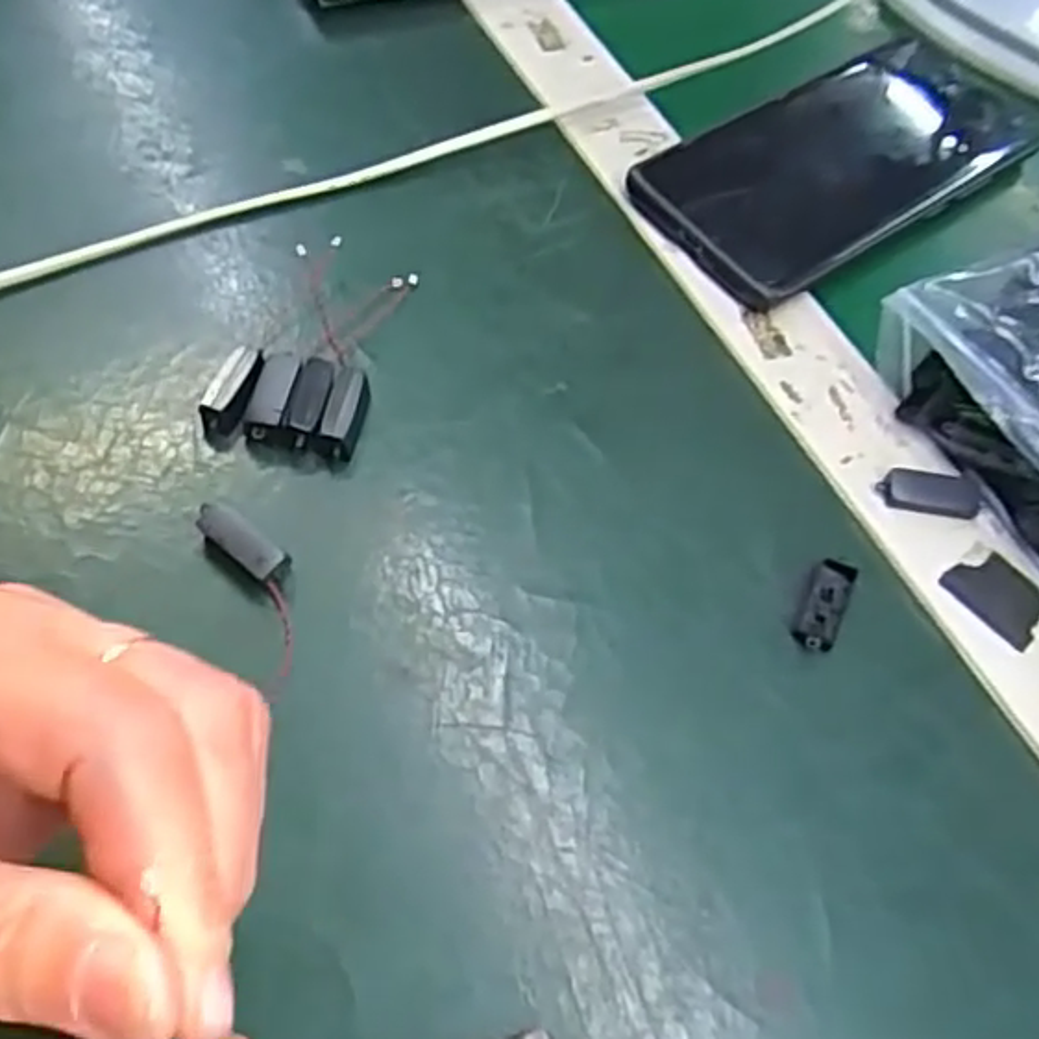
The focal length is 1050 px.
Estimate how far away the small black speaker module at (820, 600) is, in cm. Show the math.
Opposite edges: (838, 561), (807, 650)
Physical size ≈ 2.8 cm
Size in the image = √((838 - 807)² + (650 - 561)²) = 94 px
Distance from the camera = focal length × physical size / size in the image = 1050 × 2.8 / 94 = 31.3 cm
